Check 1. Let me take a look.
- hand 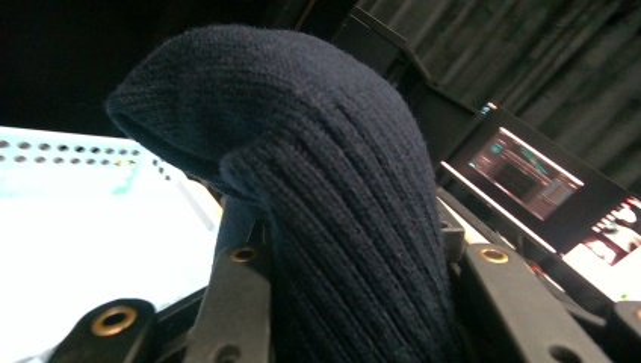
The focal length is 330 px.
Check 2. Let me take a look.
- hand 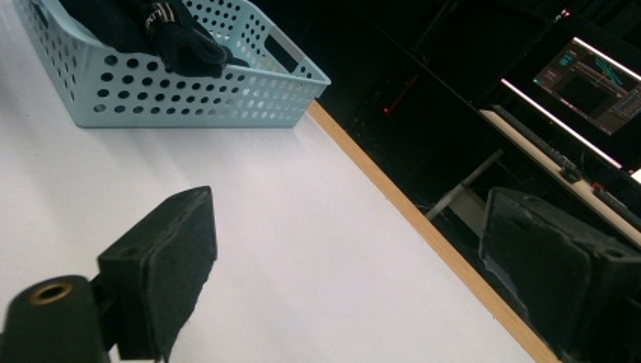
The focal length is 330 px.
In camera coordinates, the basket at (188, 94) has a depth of 30.9cm.
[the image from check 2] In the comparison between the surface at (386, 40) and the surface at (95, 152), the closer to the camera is the surface at (95, 152).
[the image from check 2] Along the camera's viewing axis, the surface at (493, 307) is 44.0cm out.
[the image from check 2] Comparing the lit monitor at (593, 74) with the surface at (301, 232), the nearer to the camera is the surface at (301, 232).
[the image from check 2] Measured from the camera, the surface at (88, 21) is 22.5cm away.
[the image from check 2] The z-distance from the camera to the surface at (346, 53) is 148.6cm.
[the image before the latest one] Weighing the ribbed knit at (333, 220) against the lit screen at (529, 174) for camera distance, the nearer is the ribbed knit.
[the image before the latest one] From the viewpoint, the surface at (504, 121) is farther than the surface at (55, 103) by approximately 39.4cm.
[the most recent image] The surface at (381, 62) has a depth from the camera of 148.7cm.
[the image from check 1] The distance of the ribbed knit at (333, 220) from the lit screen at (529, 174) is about 155.0cm.
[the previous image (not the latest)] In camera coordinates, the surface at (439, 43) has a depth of 184.7cm.
